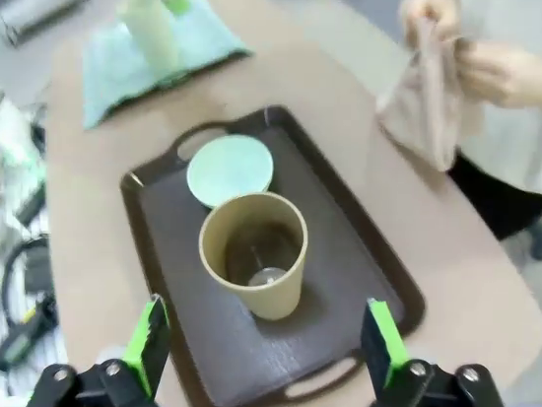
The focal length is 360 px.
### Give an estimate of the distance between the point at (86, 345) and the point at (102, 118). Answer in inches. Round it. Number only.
17

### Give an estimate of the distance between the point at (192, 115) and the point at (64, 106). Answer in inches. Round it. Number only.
13

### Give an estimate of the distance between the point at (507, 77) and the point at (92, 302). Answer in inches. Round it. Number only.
23

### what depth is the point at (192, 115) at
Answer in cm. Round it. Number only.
60

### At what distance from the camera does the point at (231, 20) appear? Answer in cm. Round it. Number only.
76

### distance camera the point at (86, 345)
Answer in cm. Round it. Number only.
41

